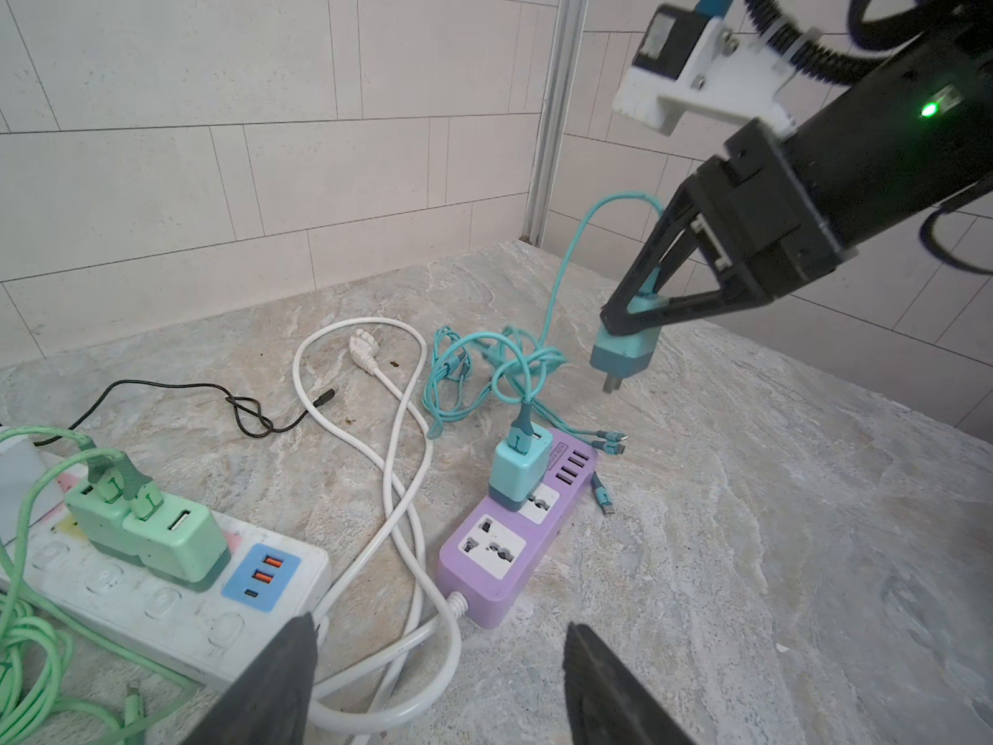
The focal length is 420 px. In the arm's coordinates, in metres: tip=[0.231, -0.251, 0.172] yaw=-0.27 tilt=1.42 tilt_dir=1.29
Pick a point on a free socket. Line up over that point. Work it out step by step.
Free socket: pixel (485, 546)
Going straight down, the gripper lands: below the picture
Offset right in the picture ≈ 0.039 m
Offset up in the picture ≈ 0.121 m
Picture right, in the arm's axes = (cos(yaw), sin(yaw)) = (cos(-0.27), sin(-0.27)) = (0.964, -0.267)
Picture up, in the arm's axes = (-sin(yaw), cos(yaw)) = (0.267, 0.964)
Move = offset right × picture right + offset up × picture up = 0.039 × (0.964, -0.267) + 0.121 × (0.267, 0.964) = (0.070, 0.106) m
Goal = tip + move = (0.231, -0.251) + (0.070, 0.106) = (0.301, -0.145) m
Length of the move = √(0.070² + 0.106²) = 0.127 m
Lined up already (within 0.02 m)? 0.127 ≥ 0.02, so no
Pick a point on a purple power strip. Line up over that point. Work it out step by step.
Purple power strip: pixel (507, 585)
Going straight down, the gripper lands: below the picture
Offset right in the picture ≈ 0.050 m
Offset up in the picture ≈ 0.096 m
Picture right, in the arm's axes = (cos(yaw), sin(yaw)) = (cos(-0.27), sin(-0.27)) = (0.964, -0.267)
Picture up, in the arm's axes = (-sin(yaw), cos(yaw)) = (0.267, 0.964)
Move = offset right × picture right + offset up × picture up = 0.050 × (0.964, -0.267) + 0.096 × (0.267, 0.964) = (0.074, 0.079) m
Goal = tip + move = (0.231, -0.251) + (0.074, 0.079) = (0.305, -0.172) m
Length of the move = √(0.074² + 0.079²) = 0.108 m
Lined up already (within 0.02 m)? 0.108 ≥ 0.02, so no
